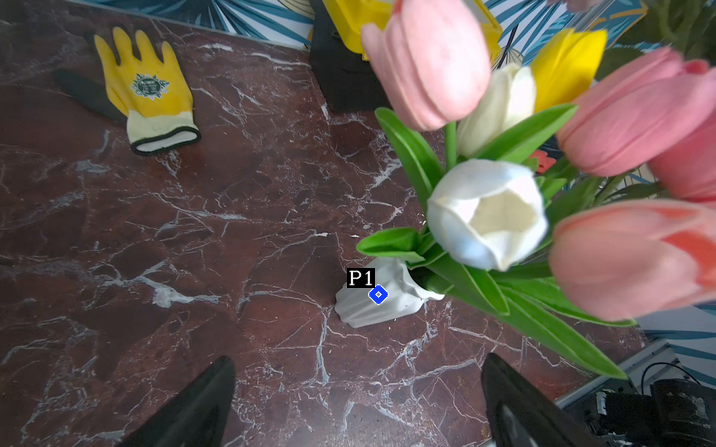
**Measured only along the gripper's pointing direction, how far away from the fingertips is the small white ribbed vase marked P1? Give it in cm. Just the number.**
11.1

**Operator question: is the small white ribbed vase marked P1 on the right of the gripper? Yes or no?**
yes

